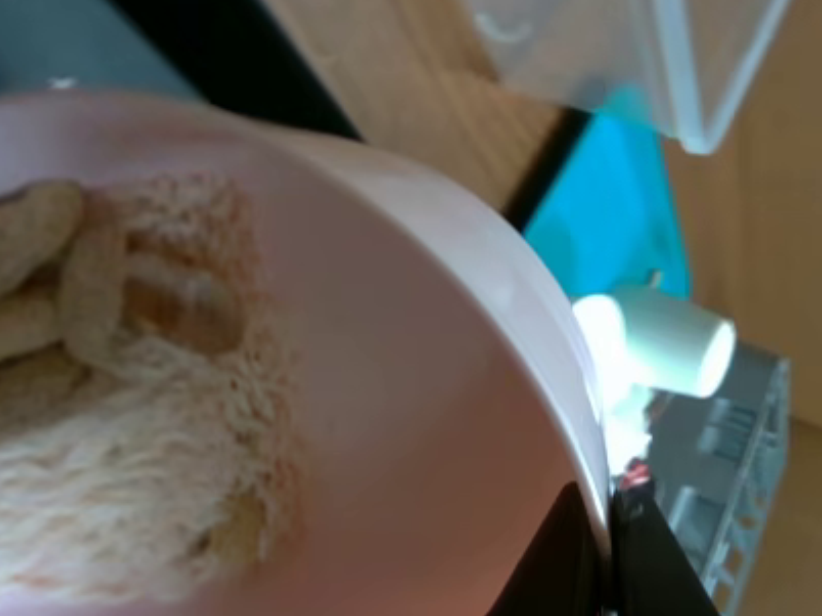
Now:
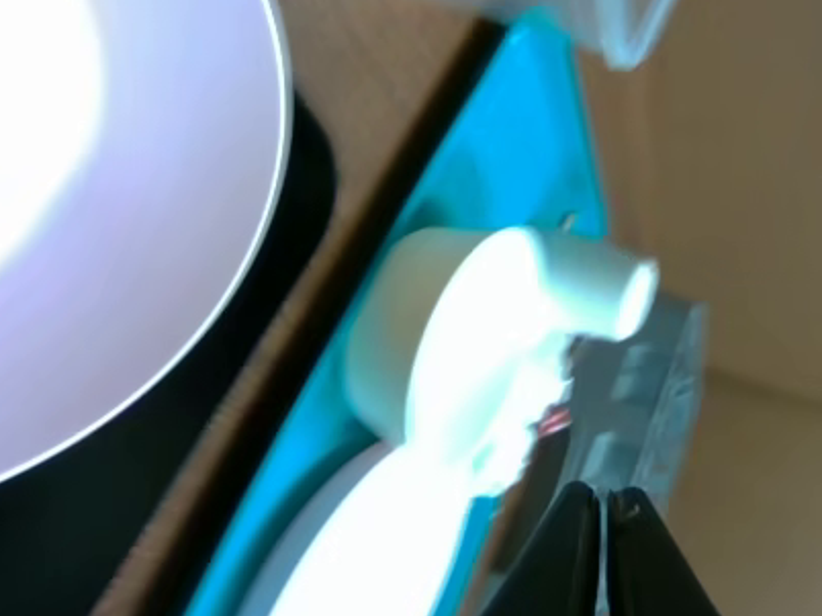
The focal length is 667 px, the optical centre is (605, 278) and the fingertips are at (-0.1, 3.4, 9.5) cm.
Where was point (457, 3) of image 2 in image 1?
[548, 92]
